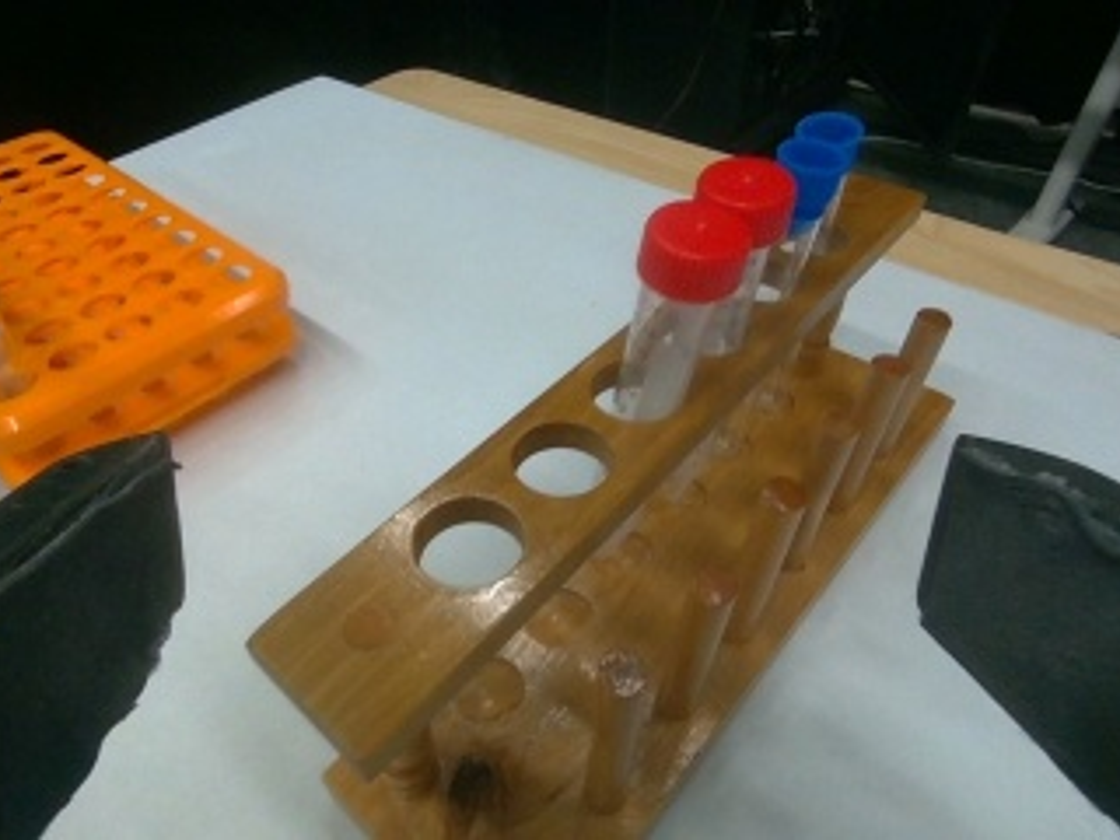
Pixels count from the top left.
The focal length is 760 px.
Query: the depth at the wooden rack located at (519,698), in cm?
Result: 20.4cm
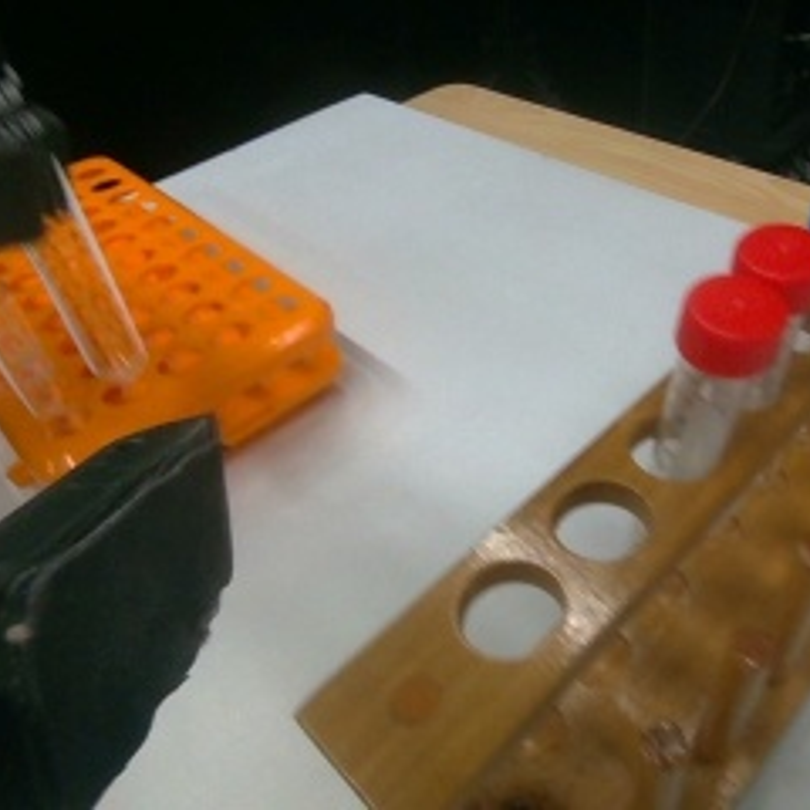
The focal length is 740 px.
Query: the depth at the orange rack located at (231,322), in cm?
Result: 30.0cm
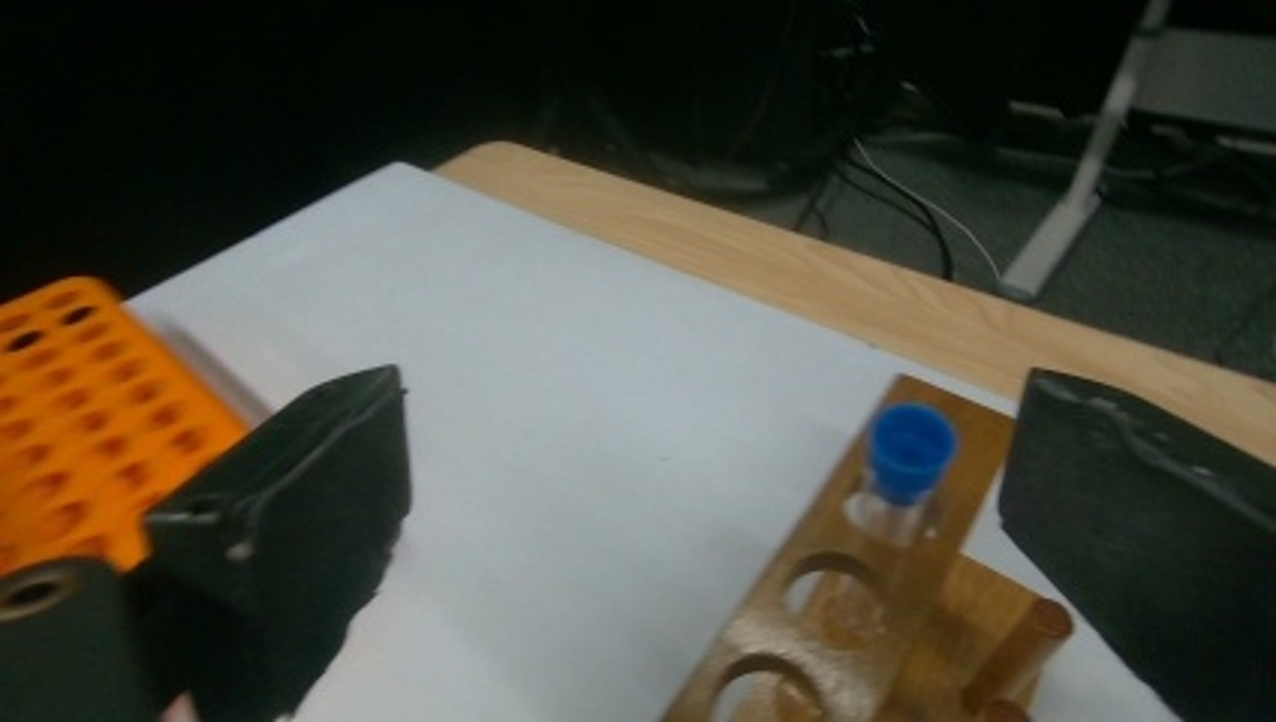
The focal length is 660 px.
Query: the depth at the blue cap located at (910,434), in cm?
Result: 13.2cm
